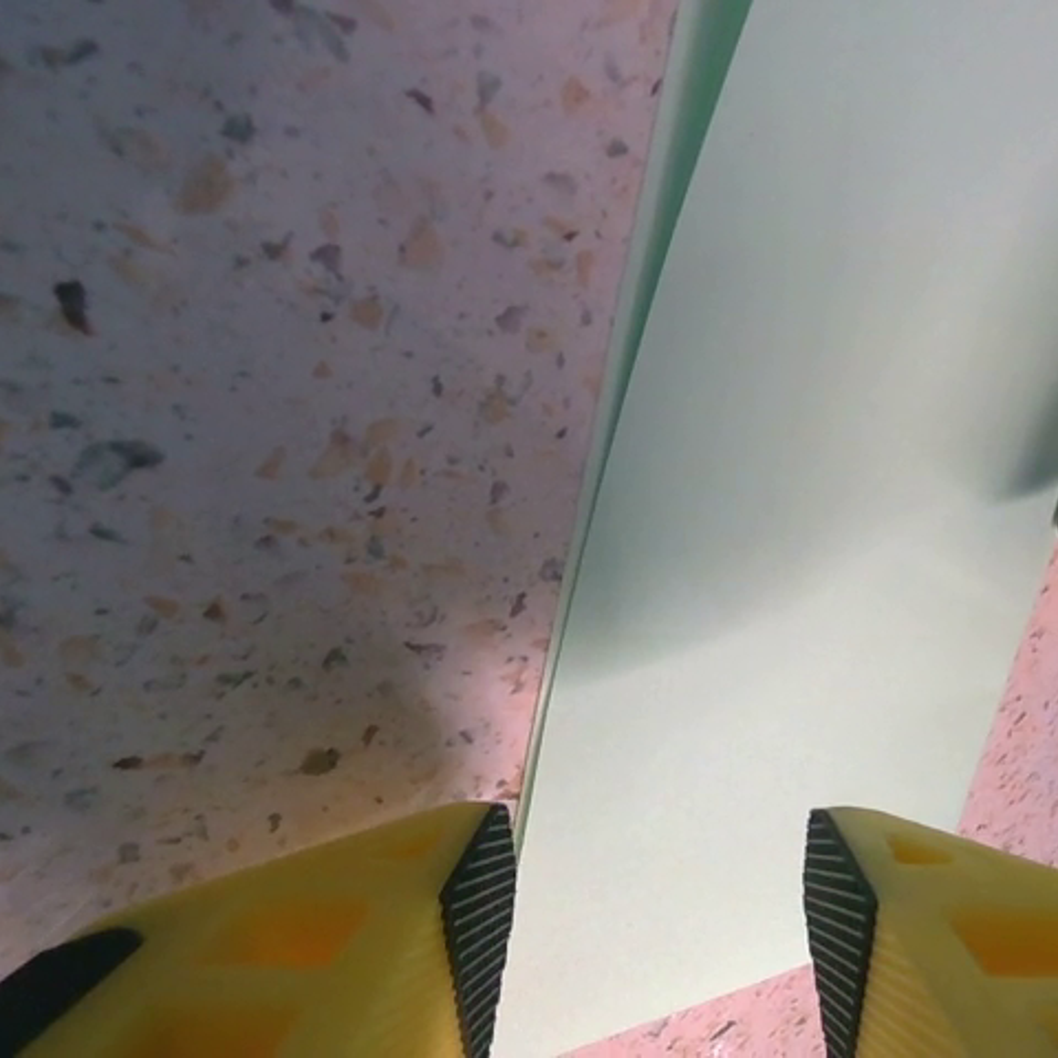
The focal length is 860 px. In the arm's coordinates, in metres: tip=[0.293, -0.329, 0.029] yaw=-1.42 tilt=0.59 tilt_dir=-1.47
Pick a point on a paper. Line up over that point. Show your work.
Paper: at (948, 199)
Going straight down, the gripper lands at: (580, 748)
Gap right in the picture: about 0.051 m
Gap up in the picture: about 0.060 m
Picture right, in the arm's axes = (cos(yaw), sin(yaw)) = (cos(-1.42), sin(-1.42)) = (0.150, -0.989)
Picture up, in the arm's axes = (-sin(yaw), cos(yaw)) = (0.989, 0.150)
Move = gap right * picture right + gap up * picture up = 0.051 * (0.150, -0.989) + 0.060 * (0.989, 0.150) = (0.067, -0.041) m
Goal = tip + move = (0.293, -0.329) + (0.067, -0.041) = (0.360, -0.370) m
Length of the move = sqrt(0.067^2 + (-0.041)^2) = 0.079 m
Already lined up (within 0.02 m)? 0.079 >= 0.02, so no
